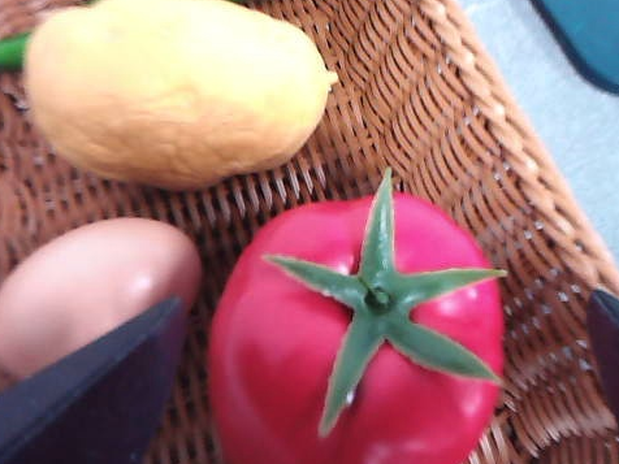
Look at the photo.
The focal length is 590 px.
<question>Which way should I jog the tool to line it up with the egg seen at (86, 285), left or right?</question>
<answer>left</answer>
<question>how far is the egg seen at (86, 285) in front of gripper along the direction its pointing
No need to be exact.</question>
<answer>4 cm</answer>
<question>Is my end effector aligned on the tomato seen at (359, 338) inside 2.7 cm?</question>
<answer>yes</answer>
